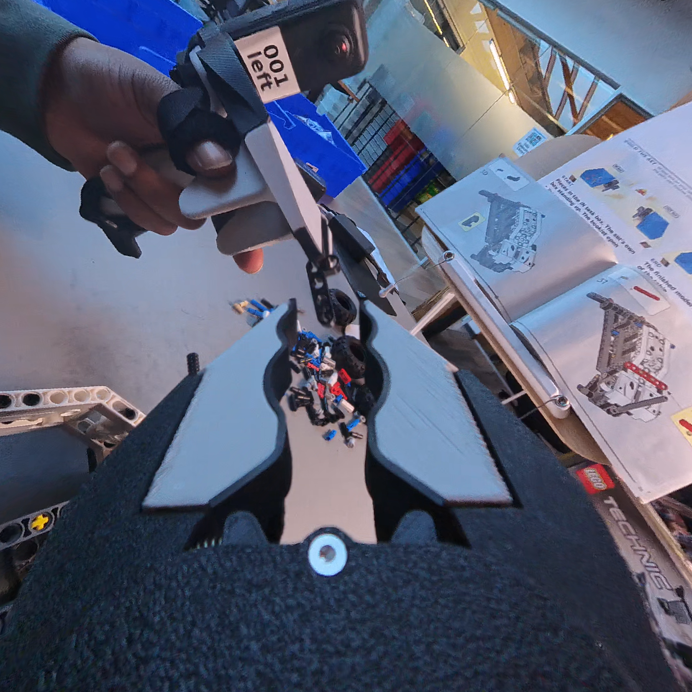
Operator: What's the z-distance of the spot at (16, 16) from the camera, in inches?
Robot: 6.3 in
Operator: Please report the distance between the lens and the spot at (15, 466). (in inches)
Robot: 6.2 in
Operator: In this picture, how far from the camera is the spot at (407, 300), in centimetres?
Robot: 306.6 cm
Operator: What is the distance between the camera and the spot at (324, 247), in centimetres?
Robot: 15.1 cm
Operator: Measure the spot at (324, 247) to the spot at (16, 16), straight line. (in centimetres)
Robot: 20.2 cm
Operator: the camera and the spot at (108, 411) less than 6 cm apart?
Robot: nope
